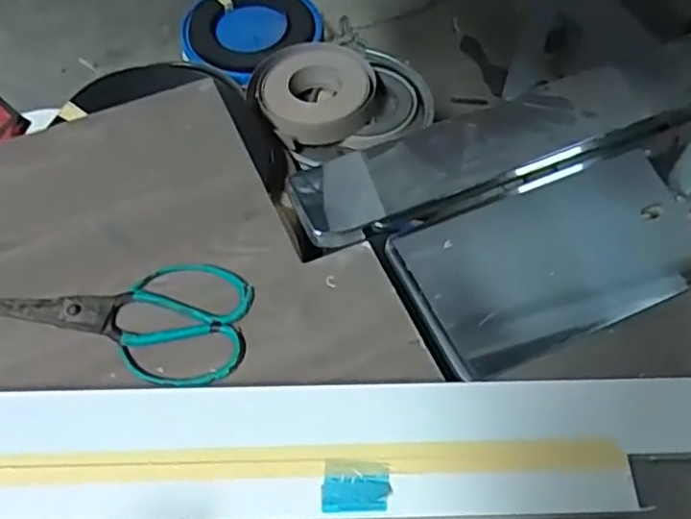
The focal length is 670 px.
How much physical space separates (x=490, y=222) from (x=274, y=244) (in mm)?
309

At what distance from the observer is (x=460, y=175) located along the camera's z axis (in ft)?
1.754

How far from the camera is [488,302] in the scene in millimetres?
774

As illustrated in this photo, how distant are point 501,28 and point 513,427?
1.892 metres

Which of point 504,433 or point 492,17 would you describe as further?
point 492,17

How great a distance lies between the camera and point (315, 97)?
1.228 metres

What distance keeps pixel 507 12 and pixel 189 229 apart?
1853mm

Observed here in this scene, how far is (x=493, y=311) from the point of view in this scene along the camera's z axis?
77.7cm

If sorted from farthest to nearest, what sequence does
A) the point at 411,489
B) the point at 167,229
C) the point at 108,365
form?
the point at 167,229
the point at 108,365
the point at 411,489

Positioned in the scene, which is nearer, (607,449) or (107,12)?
(607,449)

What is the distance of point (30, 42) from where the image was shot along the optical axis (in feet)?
6.111

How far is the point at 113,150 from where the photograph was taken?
571 mm

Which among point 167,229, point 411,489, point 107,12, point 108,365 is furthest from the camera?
point 107,12

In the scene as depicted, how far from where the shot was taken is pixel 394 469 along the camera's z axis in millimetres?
418

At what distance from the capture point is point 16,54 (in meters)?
1.818

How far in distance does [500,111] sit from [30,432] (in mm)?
436

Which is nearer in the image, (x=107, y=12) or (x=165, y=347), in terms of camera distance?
(x=165, y=347)

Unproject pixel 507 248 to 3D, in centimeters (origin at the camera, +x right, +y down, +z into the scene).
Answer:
(18.2, -1.2, 75.7)

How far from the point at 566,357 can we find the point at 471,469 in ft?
0.376

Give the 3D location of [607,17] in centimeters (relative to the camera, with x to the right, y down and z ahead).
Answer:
(47.7, -43.9, 122.0)

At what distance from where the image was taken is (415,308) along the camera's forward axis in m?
0.496

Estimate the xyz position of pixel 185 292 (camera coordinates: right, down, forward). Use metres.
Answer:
(-0.119, 0.025, 0.498)

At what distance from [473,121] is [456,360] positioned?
0.208 meters
